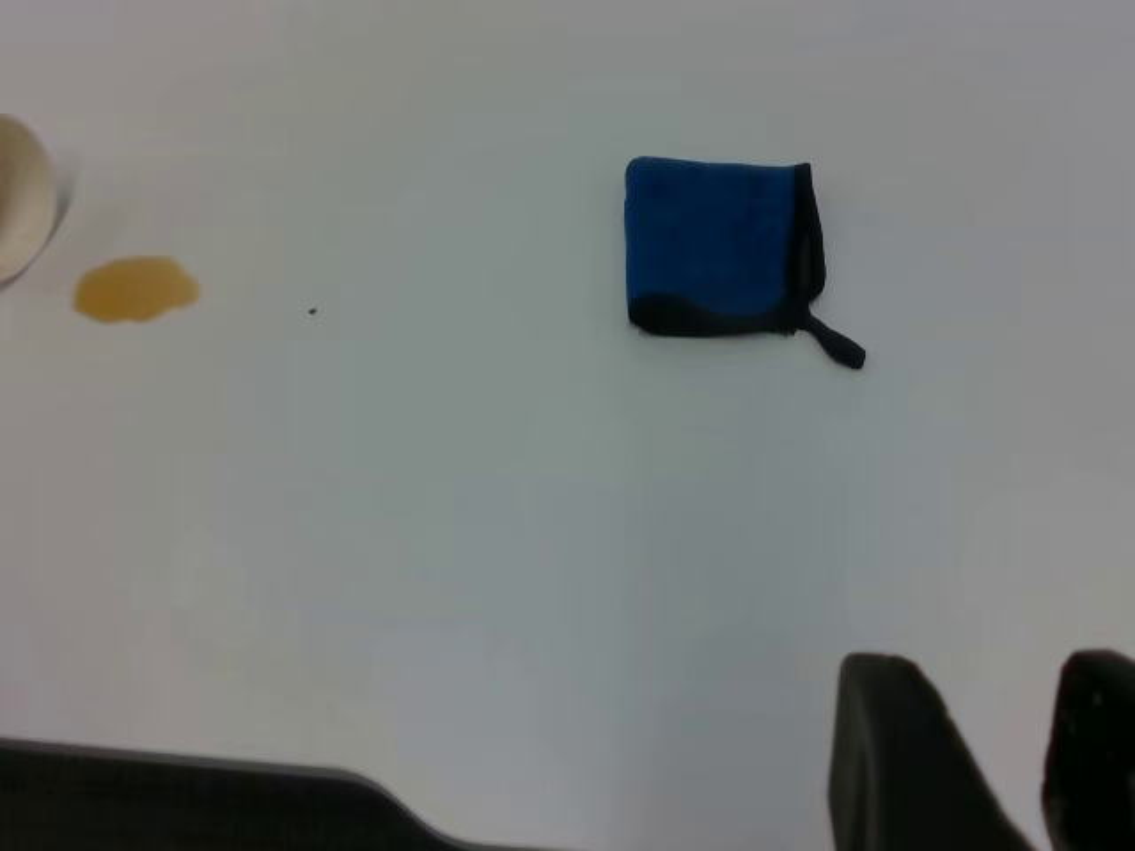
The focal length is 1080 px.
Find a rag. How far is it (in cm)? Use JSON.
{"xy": [719, 247], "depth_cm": 59.8}
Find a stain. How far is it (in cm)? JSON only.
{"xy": [135, 289], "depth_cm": 59.5}
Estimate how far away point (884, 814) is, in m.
0.09
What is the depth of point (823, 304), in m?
0.60
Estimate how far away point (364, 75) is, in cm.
68.7
